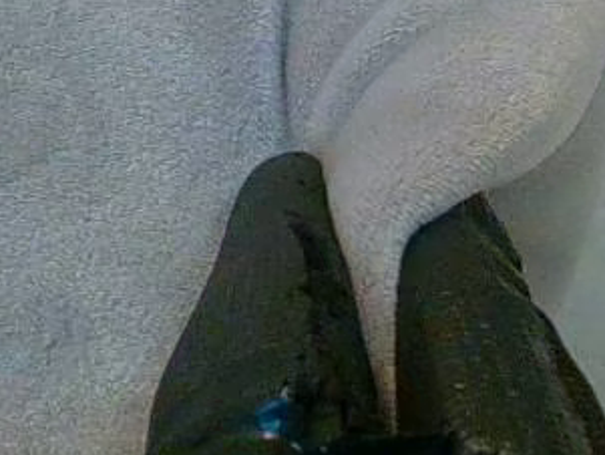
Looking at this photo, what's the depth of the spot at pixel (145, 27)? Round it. Around 4 inches.
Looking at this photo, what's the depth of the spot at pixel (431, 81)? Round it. Around 3 inches.
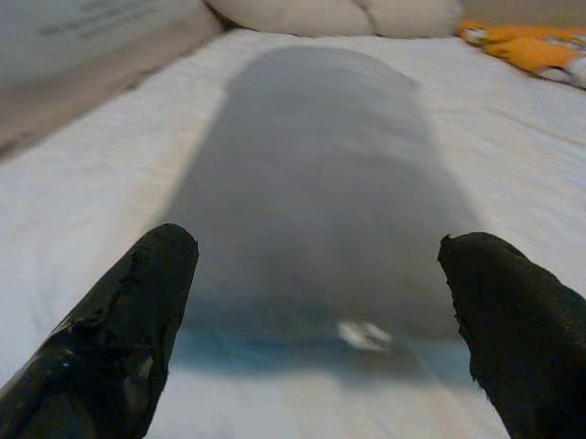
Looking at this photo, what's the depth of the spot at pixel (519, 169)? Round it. Around 19 inches.
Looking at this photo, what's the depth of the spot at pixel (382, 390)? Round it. Around 10 inches.
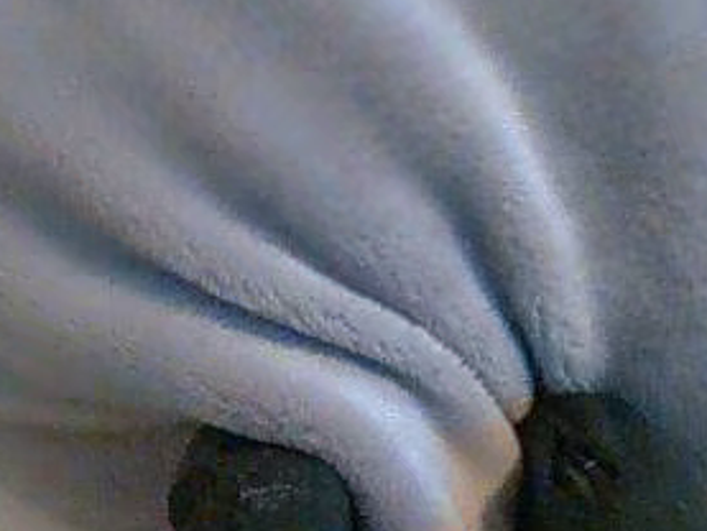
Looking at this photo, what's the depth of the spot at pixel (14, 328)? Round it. Around 3 inches.
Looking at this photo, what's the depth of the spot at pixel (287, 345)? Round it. Around 3 inches.
